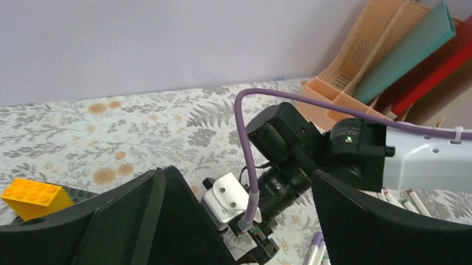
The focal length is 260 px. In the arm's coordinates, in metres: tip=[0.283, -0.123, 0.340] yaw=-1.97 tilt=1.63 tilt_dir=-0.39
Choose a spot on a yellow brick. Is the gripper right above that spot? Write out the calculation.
Yellow brick: pixel (35, 198)
Going straight down, the gripper lands at: (214, 257)
Error right in the picture ≈ -0.239 m
Error up in the picture ≈ 0.086 m
Picture right, in the arm's axes = (cos(yaw), sin(yaw)) = (cos(-1.97), sin(-1.97)) = (-0.389, -0.921)
Picture up, in the arm's axes = (-sin(yaw), cos(yaw)) = (0.921, -0.389)
Move = error right * picture right + error up * picture up = -0.239 * (-0.389, -0.921) + 0.086 * (0.921, -0.389) = (0.172, 0.187) m
Target = tip + move = (0.283, -0.123) + (0.172, 0.187) = (0.455, 0.064) m
Distance to move = sqrt(0.172^2 + 0.187^2) = 0.254 m
Lined up (within 0.02 m)? 0.254 >= 0.02, so no
